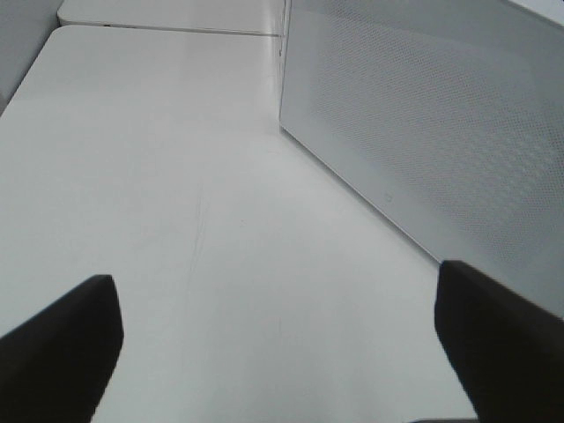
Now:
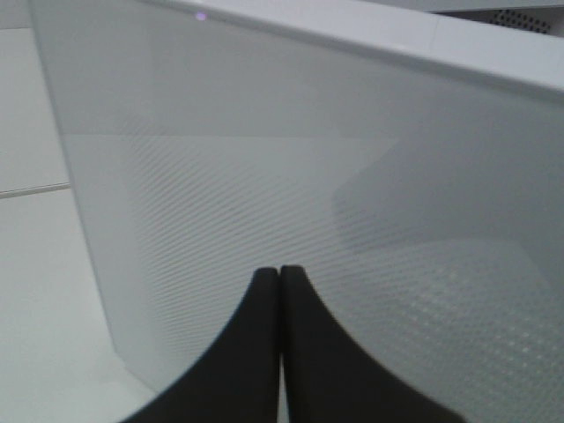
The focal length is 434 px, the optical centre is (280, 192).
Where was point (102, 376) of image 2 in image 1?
[268, 125]
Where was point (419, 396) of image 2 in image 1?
on the gripper
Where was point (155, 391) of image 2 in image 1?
[295, 137]
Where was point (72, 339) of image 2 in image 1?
[252, 105]
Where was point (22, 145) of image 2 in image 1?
out of view
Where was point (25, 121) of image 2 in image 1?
out of view
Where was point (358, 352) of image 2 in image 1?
on the gripper
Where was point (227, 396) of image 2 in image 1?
on the gripper
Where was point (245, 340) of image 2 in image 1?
on the gripper
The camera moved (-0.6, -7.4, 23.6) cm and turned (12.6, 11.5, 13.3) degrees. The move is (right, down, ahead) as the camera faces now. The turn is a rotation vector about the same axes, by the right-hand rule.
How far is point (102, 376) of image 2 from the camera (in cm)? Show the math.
In image 1: (268, 125)
Lens distortion: small
Corrected for the turn = (268, 125) rotated by (-12.6, -11.5, -13.3) degrees = (176, 235)
Disparity in y = 235 - 376 = -141 px
Pixels from centre = 235 - 192 = 43 px
Depth = (focal length · move down - pixels from centre · move ahead) / disparity = (434 · (-7.4) - 43 · 23.6) / (-141) = (-3211.6 - 1014.8) / (-141) = -4226.4 / (-141) = 30.0 cm
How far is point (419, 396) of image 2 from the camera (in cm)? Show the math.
In image 1: it moves with the camera, so can't triangulate
Estimated depth ≈ 6.4 cm
